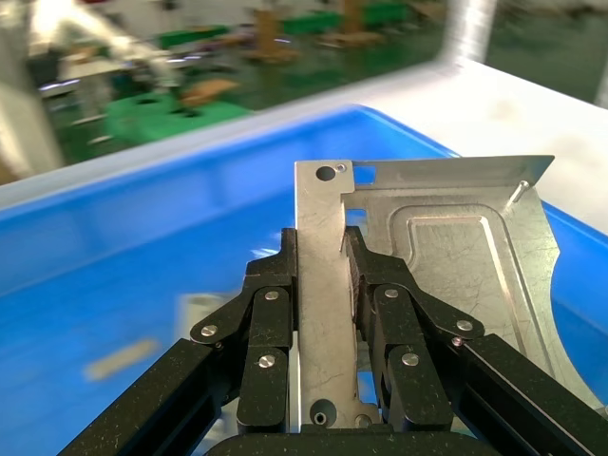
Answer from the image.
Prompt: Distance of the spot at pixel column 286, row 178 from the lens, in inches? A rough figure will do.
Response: It's roughly 18 in from the lens.

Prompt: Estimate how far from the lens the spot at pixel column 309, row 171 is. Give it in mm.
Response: Around 174 mm.

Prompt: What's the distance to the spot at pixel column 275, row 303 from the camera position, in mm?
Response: Approximately 115 mm.

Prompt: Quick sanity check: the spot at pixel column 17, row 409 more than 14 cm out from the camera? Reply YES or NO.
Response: YES

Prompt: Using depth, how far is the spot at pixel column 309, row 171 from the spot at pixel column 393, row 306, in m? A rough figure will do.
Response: It comes to 0.08 m.

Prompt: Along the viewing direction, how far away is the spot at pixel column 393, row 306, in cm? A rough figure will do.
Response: About 11 cm.

